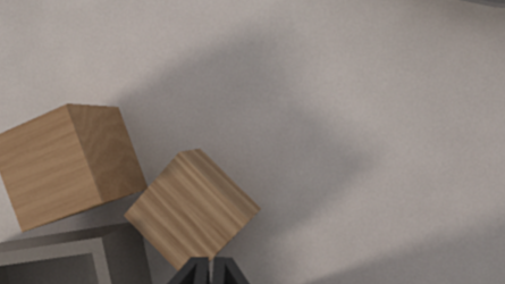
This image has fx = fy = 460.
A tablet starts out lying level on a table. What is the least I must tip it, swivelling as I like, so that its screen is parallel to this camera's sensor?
13°
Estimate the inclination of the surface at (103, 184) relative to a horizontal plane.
89°
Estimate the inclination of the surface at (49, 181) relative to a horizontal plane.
0°
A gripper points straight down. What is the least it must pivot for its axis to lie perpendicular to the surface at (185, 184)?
0°
